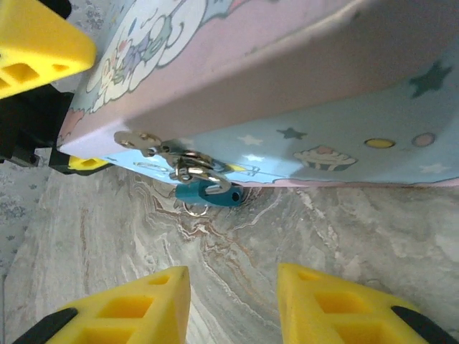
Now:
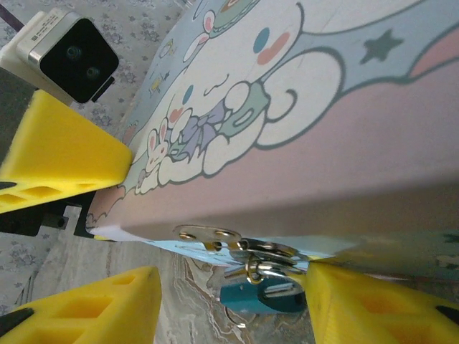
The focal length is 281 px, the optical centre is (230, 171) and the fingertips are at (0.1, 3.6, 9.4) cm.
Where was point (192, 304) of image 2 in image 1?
[163, 226]
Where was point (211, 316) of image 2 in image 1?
[180, 226]
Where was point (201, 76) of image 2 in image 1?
[142, 9]
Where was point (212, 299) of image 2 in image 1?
[179, 214]
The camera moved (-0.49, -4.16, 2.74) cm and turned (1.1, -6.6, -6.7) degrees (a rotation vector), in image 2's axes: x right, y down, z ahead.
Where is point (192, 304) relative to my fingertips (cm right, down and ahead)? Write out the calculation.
Match in image 1: (163, 226)
Lens distortion: small
Without the rotation = (163, 226) rotated by (-1.1, 6.6, 6.7) degrees = (190, 224)
Disparity in y = 224 - 304 = -80 px
Pixels from centre = 224 - 171 = 53 px
Depth = (focal length · move down - pixels from centre · move ahead) / disparity = (281 · (-4.16) - 53 · 2.74) / (-80) = (-1168.96 - 145.22) / (-80) = -1314.18 / (-80) = 16.4 cm
Right of the camera = (x - centre x) · depth / focal length = (192 - 230) · 16.4 / 281 = -2.2 cm
Down from the camera = (y - centre y) · depth / focal length = (304 - 171) · 16.4 / 281 = 7.8 cm
From the fingertips = (right, down, depth) - fingertips = (-2.2, 7.8, 16.4) - (0.1, 3.6, 9.4) = (-2.3, 4.2, 7.0) cm
Between the fingers? no
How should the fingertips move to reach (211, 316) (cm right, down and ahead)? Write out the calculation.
Match in image 1: (180, 226)
Lens distortion: small
Without the rotation = (180, 226) rotated by (-1.1, 6.6, 6.7) degrees = (206, 226)
Disparity in y = 226 - 316 = -90 px
Pixels from centre = 226 - 171 = 55 px
Depth = (focal length · move down - pixels from centre · move ahead) / disparity = (281 · (-4.16) - 55 · 2.74) / (-90) = (-1168.96 - 150.7) / (-90) = -1319.66 / (-90) = 14.7 cm
Right of the camera = (x - centre x) · depth / focal length = (211 - 230) · 14.7 / 281 = -1.0 cm
Down from the camera = (y - centre y) · depth / focal length = (316 - 171) · 14.7 / 281 = 7.6 cm
From the fingertips = (right, down, depth) - fingertips = (-1.0, 7.6, 14.7) - (0.1, 3.6, 9.4) = (-1.1, 4.0, 5.3) cm
Between the fingers? no
